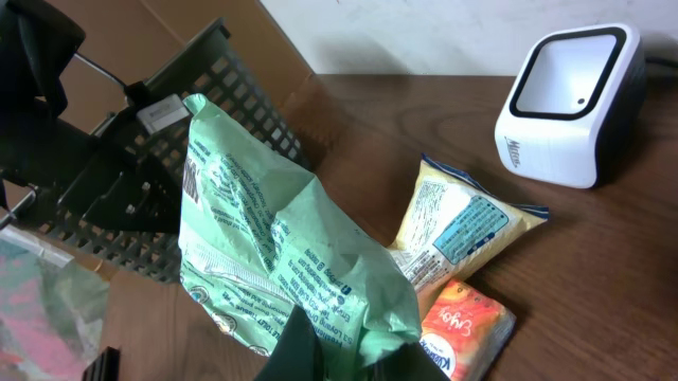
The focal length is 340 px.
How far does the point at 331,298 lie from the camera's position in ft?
0.243

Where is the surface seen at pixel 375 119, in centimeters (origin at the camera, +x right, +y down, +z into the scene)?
(7.0, -12.4, 60.9)

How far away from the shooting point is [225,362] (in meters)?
0.433

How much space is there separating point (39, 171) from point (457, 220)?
12.95 inches

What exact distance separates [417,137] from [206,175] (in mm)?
436

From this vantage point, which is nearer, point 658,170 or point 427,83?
point 658,170

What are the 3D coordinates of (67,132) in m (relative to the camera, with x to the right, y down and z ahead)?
(-0.214, -0.045, 0.271)

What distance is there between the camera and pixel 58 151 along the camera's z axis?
26.4 centimetres

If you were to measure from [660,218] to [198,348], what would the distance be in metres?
0.535

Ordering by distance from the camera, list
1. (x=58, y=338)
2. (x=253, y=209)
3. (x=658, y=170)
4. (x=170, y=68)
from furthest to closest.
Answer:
(x=58, y=338)
(x=170, y=68)
(x=658, y=170)
(x=253, y=209)

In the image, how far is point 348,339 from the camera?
0.222 feet

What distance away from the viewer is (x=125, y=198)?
259mm

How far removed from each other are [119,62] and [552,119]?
2.941 feet

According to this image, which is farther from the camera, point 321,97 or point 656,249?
point 321,97

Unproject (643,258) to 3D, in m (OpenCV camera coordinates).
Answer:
(0.218, 0.050, 0.242)

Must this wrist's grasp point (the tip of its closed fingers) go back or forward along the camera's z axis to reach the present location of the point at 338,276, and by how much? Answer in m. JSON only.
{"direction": "back", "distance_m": 0.019}

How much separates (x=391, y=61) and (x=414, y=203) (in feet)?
1.386

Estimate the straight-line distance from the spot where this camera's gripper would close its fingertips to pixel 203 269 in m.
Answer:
0.045

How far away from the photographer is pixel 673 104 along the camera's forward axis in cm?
30.2

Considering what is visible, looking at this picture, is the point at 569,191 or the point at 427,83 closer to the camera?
the point at 569,191

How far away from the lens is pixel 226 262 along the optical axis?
10.3cm

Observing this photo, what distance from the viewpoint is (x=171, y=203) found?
284mm

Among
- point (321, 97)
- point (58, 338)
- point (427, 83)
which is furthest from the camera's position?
point (58, 338)

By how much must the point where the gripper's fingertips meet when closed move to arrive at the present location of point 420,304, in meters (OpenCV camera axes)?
(0.067, 0.057, 0.178)

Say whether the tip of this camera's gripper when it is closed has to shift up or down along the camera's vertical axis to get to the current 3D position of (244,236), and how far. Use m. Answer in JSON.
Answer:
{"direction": "up", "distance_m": 0.022}

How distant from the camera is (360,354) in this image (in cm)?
6.2

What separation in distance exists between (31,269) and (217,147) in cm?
107.4
